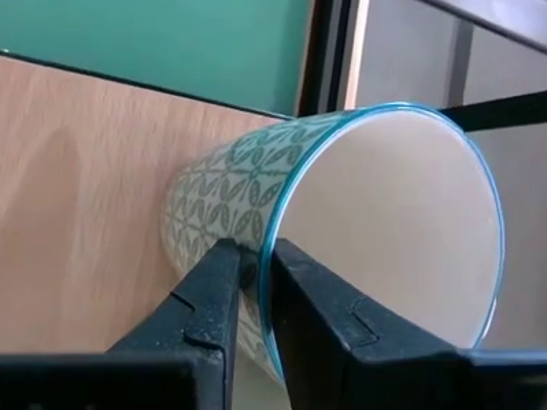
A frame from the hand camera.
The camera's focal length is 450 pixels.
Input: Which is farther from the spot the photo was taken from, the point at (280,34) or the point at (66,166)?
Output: That's the point at (280,34).
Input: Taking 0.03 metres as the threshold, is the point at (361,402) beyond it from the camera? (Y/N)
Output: Y
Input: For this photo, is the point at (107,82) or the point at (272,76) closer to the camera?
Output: It looks like the point at (107,82) is nearer.
